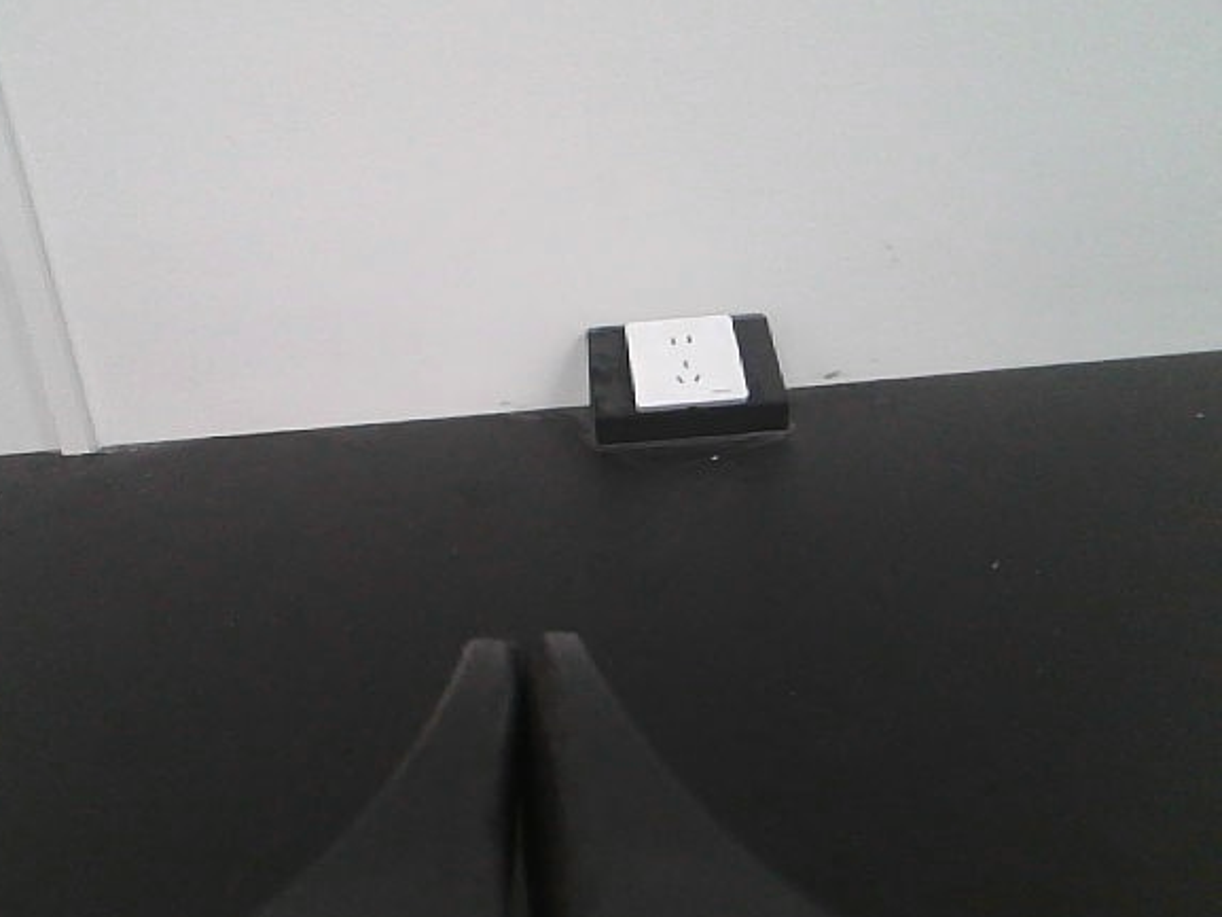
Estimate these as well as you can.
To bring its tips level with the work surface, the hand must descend 24cm.
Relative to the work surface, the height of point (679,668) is 0cm.
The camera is 31cm above the work surface.
